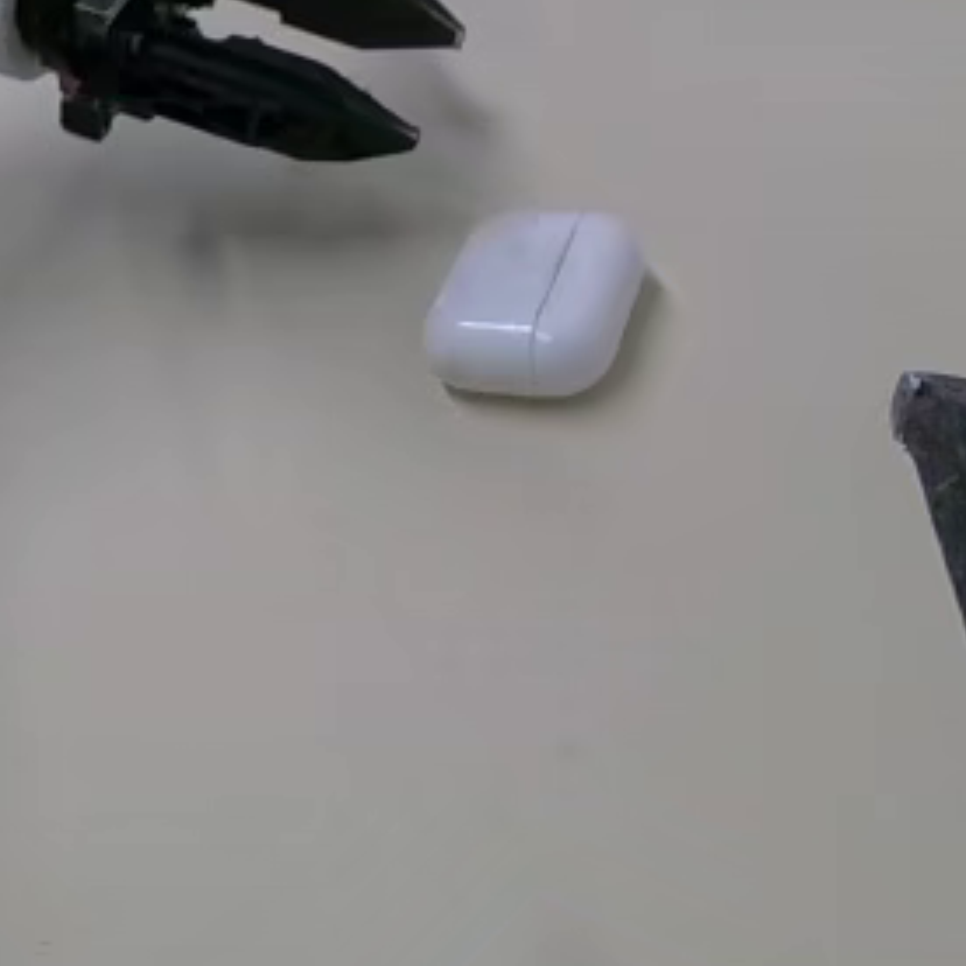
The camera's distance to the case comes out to 309 mm.
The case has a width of 46 mm.
